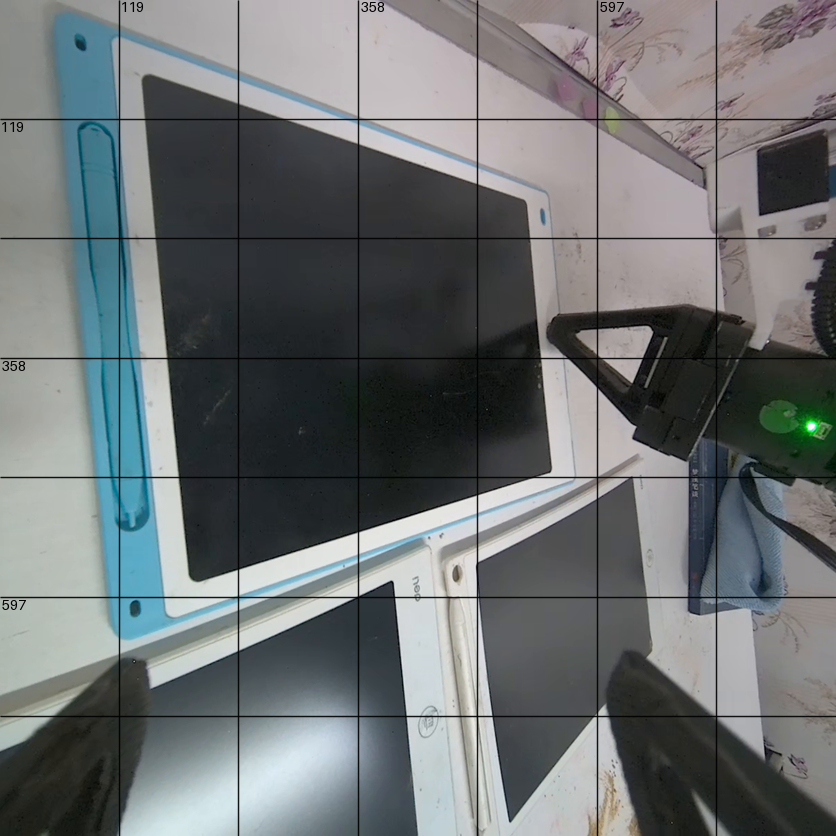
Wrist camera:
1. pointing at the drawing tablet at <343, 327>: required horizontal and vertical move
Left 17 millimeters, up 24 millimeters.
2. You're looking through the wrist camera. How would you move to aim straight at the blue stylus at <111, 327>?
Left 89 millimeters, up 42 millimeters.
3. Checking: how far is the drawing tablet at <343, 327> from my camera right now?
~212 millimeters.
